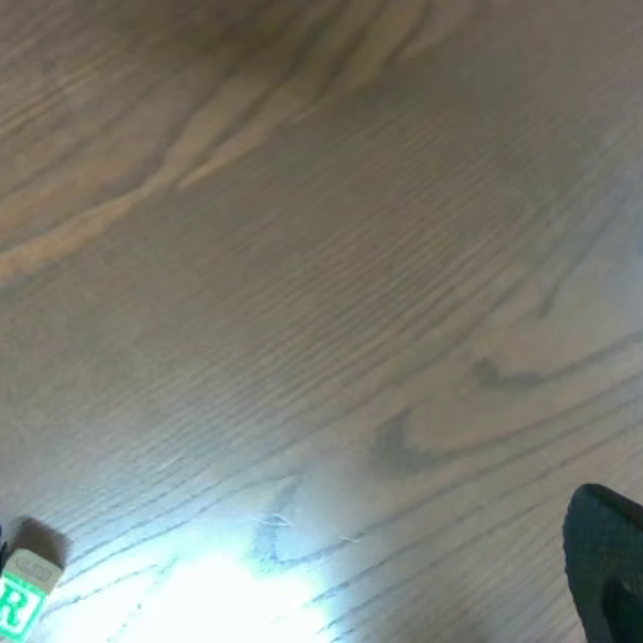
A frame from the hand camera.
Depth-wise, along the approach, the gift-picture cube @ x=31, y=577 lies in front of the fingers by 0.15 metres.
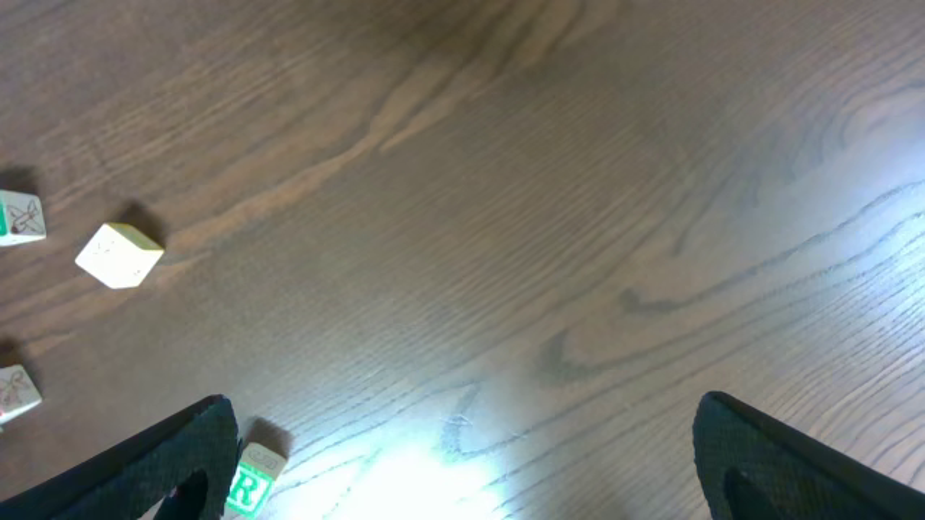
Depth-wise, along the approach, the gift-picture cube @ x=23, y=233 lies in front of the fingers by 0.20 metres.
